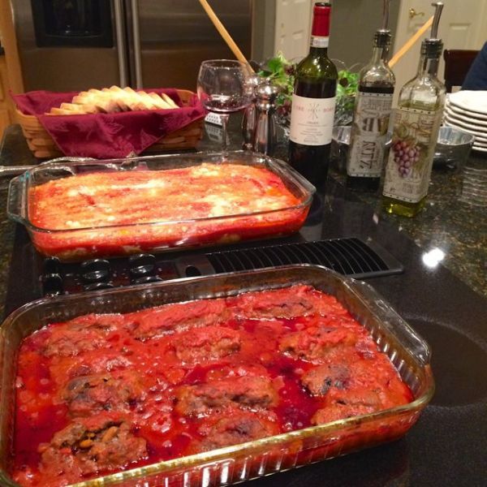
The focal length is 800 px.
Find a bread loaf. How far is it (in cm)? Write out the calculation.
Location: (114, 102)
Endpoints: (47, 114), (170, 99)
Size in the image = sqrt((170 - 47)^2 + (114 - 99)^2) = 124 px
True size ≈ 19.8 cm
Distance = focal length * true size / size in the image = 800 * 19.8 / 124 = 127.7 cm
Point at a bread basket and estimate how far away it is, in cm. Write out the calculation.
Location: (163, 144)
Endpoints: (25, 138), (202, 131)
Size in the image = sqrt((202 - 25)^2 + (138 - 131)^2) = 177 px
True size ≈ 27.4 cm
Distance = focal length * true size / size in the image = 800 * 27.4 / 177 = 123.8 cm
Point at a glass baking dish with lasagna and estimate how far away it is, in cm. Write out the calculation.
Location: (157, 202)
Endpoints: (8, 212), (312, 192)
Size in the image = sqrt((312 - 8)^2 + (212 - 192)^2) = 305 px
True size ≈ 39.9 cm
Distance = focal length * true size / size in the image = 800 * 39.9 / 305 = 104.7 cm
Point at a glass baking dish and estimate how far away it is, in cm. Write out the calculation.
Location: (156, 229)
Endpoints: (10, 217), (309, 204)
Size in the image = sqrt((309 - 10)^2 + (217 - 204)^2) = 299 px
True size ≈ 37.3 cm
Distance = focal length * true size / size in the image = 800 * 37.3 / 299 = 99.8 cm
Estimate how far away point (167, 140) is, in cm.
128.8
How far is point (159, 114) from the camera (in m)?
1.246
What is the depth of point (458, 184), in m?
1.222
